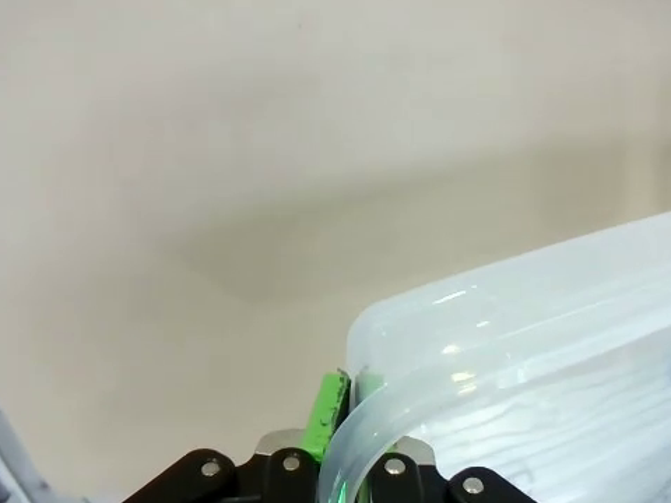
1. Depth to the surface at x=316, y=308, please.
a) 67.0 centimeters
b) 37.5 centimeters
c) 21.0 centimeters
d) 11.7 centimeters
b)
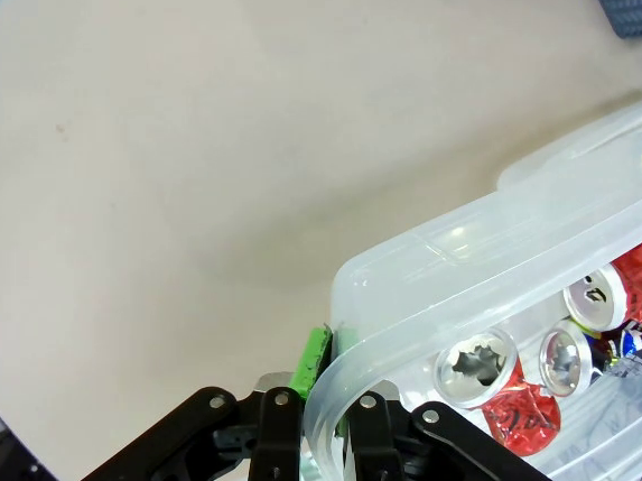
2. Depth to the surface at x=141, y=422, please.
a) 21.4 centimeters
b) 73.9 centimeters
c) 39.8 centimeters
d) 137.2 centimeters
c)
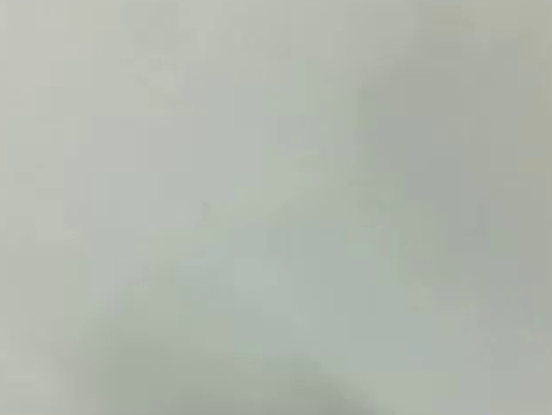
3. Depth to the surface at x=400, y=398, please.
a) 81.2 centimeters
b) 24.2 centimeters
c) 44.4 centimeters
b)
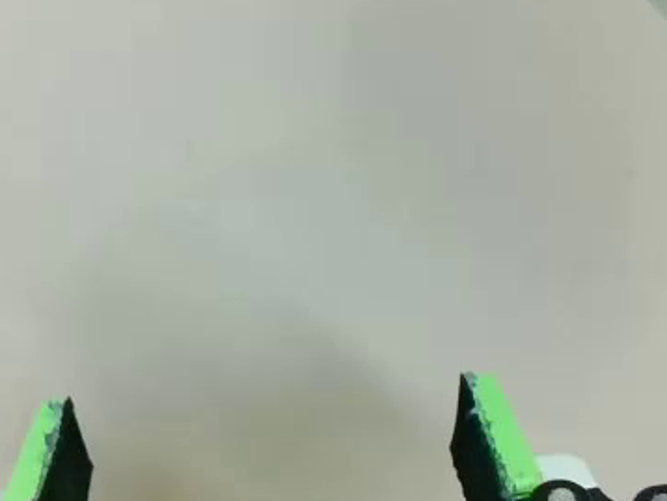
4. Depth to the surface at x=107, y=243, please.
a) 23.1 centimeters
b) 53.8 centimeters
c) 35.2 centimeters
a)
